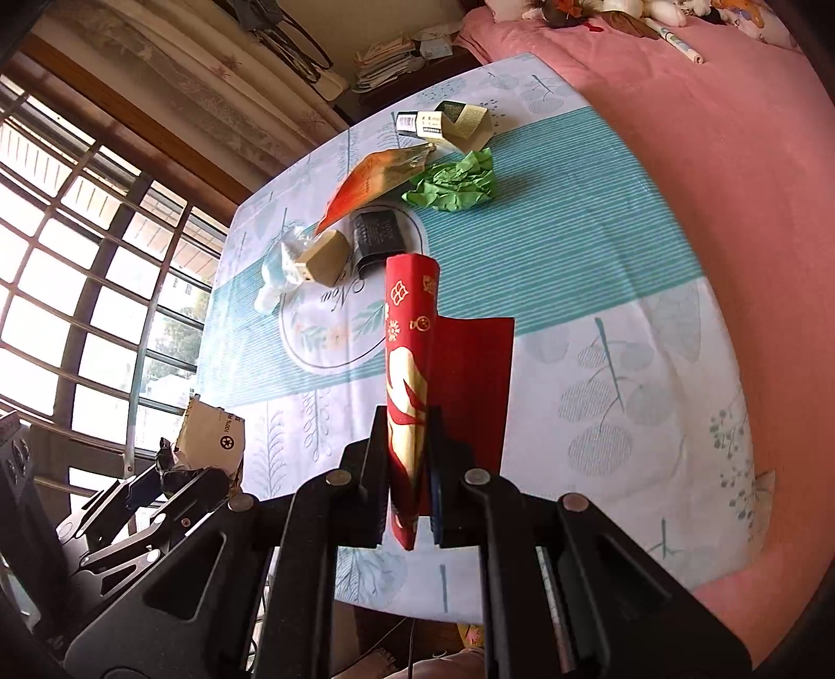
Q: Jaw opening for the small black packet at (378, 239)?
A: The real-world width of the small black packet at (378, 239) is close to 46mm.
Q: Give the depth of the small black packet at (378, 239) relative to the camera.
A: By my estimate, the small black packet at (378, 239) is 288mm from the camera.
